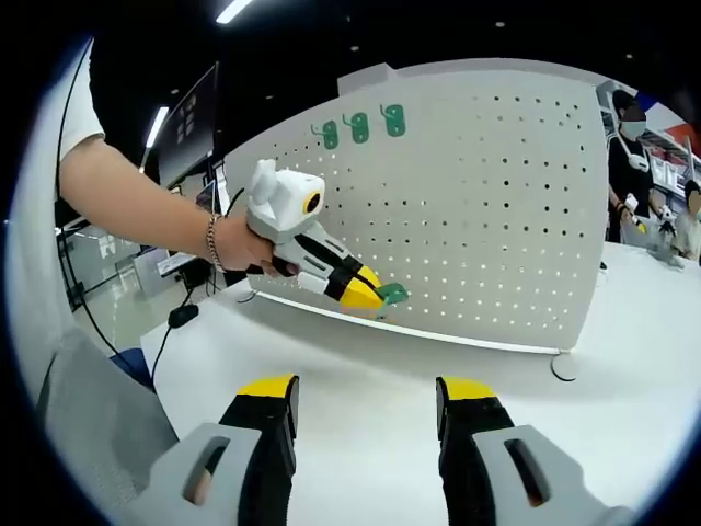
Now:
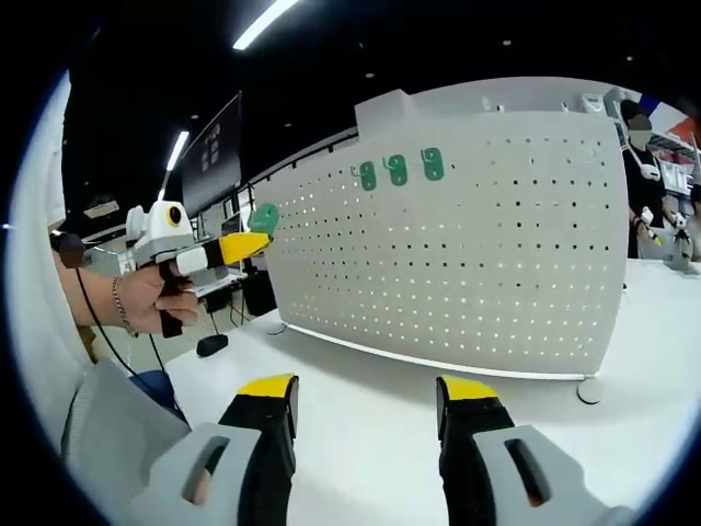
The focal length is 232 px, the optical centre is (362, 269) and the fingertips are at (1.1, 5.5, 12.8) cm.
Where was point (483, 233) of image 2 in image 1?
[448, 192]
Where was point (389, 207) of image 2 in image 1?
[350, 165]
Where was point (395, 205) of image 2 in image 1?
[357, 163]
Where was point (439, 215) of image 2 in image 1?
[402, 172]
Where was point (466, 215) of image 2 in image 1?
[430, 172]
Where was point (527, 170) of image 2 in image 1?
[495, 127]
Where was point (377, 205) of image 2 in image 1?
[338, 163]
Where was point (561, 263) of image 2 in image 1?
[534, 226]
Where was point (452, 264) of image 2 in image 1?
[416, 223]
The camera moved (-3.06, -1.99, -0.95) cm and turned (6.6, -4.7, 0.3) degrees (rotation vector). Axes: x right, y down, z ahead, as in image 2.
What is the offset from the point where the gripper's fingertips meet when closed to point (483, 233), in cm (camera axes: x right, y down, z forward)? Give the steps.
Same point in image 1: (448, 192)
Lens distortion: too large to triangulate
Depth by eye ~ 26.2 cm
Right of the camera ~ 15.2 cm
Down from the camera ~ -4.5 cm
Offset = (right, down, depth) - fingertips = (15.2, -4.5, 26.2) - (1.1, 5.5, 12.8) = (14.1, -10.0, 13.4) cm
Is that point where the fingertips would close? no
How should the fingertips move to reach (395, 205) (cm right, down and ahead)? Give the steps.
Same point in image 1: (357, 163)
Lens distortion: too large to triangulate
Depth by eye ~ 32.2 cm
Right of the camera ~ 4.8 cm
Down from the camera ~ -9.2 cm
Offset = (right, down, depth) - fingertips = (4.8, -9.2, 32.2) - (1.1, 5.5, 12.8) = (3.7, -14.7, 19.4) cm
Is that point where the fingertips would close? no
